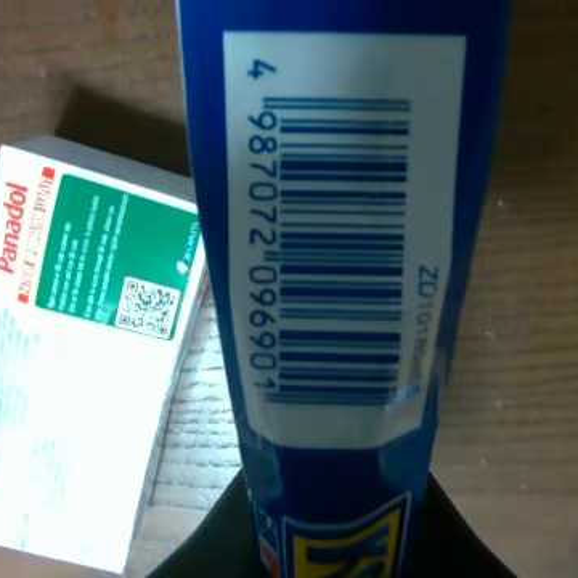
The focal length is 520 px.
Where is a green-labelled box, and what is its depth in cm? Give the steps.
Pixel: (121, 249)
Edges: (48, 239), (186, 275)
Span in pixels = sqrt((186 - 48)**2 + (275 - 239)**2) = 143 px
True span ~ 3.3 cm
Distance from the camera = focal length * true span / span in pixels = 520 * 3.3 / 143 = 12.0 cm
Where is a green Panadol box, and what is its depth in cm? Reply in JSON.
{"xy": [97, 280], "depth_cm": 12.5}
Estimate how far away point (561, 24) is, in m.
0.128
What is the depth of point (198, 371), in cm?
16.3
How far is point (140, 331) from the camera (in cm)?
13.0
